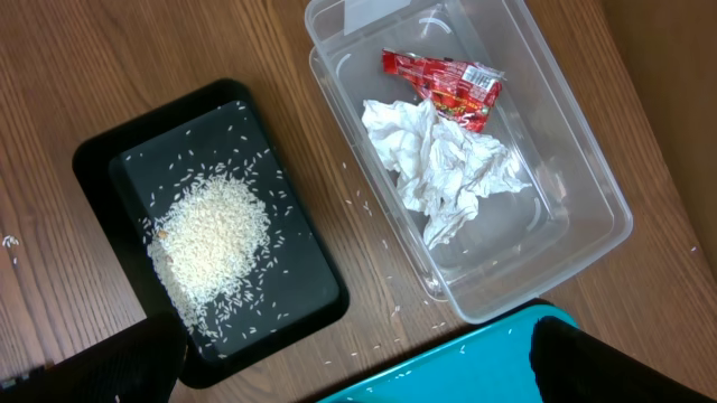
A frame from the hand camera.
<question>Check whether the distance from the camera to pixel x=404, y=21 exceeds 20 cm. Return a boolean.</question>
<answer>true</answer>
<question>What's the depth to pixel x=383, y=378? Tell me briefly.</question>
<answer>40.5 cm from the camera.</answer>
<question>How far off is pixel x=294, y=244 from whoever took this picture? Tell me briefly.</question>
<answer>Somewhere near 40.2 cm.</answer>
<question>What's the distance from my viewpoint to pixel x=62, y=268? Tell me briefly.</question>
<answer>38.1 cm, roughly.</answer>
